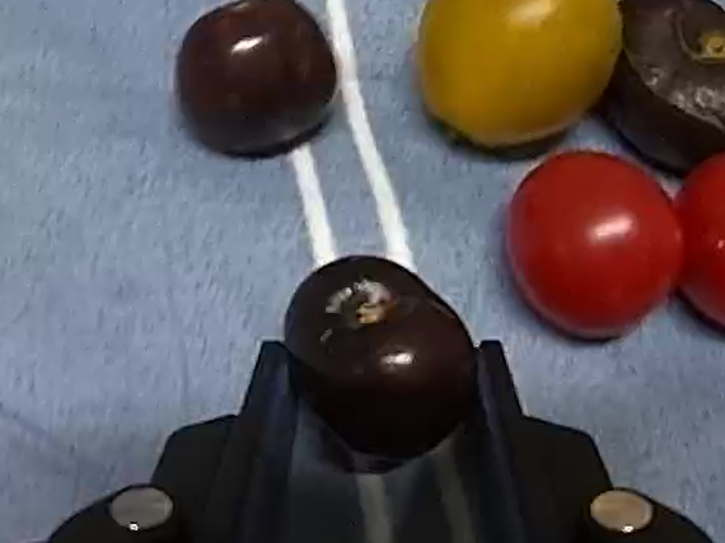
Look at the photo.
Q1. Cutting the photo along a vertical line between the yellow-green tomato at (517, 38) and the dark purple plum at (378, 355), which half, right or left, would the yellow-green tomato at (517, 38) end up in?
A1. right

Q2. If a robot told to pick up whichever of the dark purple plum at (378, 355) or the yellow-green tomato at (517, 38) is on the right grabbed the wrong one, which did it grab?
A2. the dark purple plum

